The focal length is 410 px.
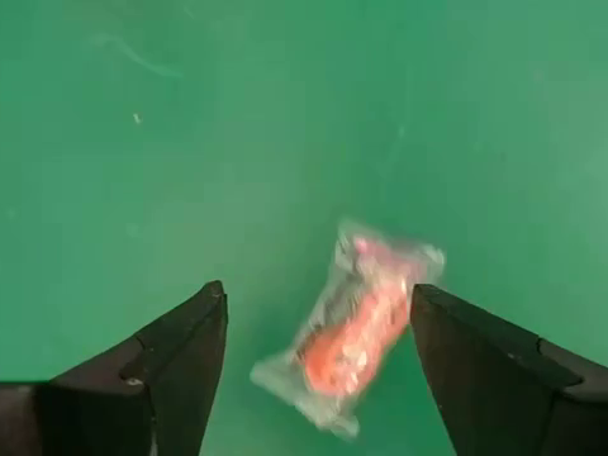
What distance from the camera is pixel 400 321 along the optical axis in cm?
13.9

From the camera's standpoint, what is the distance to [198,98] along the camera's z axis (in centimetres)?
17.0

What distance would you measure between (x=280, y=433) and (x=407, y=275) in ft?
0.231

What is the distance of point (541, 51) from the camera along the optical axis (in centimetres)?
17.2

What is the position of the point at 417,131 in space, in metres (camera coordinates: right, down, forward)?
(0.044, -0.038, 0.166)

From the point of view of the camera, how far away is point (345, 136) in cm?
16.6

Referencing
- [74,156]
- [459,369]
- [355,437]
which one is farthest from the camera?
[74,156]

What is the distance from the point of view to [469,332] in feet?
0.246

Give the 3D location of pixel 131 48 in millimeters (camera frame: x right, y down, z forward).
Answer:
(-77, -80, 176)

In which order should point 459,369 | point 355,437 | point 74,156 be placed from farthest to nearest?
point 74,156, point 355,437, point 459,369

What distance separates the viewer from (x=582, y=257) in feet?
0.504

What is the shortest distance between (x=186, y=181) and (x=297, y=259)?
2.14 inches

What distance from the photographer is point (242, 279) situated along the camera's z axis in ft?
0.503

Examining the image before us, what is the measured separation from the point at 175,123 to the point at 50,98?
0.060m

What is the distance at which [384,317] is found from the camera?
138mm

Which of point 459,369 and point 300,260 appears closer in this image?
point 459,369

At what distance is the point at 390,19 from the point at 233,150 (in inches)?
3.42

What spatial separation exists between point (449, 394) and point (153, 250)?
0.382 ft

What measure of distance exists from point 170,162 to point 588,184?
160 millimetres

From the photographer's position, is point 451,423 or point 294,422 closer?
point 451,423

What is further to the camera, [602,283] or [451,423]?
[602,283]

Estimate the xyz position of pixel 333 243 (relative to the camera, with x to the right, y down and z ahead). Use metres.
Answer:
(0.011, 0.006, 0.156)

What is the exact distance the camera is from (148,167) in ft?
0.537
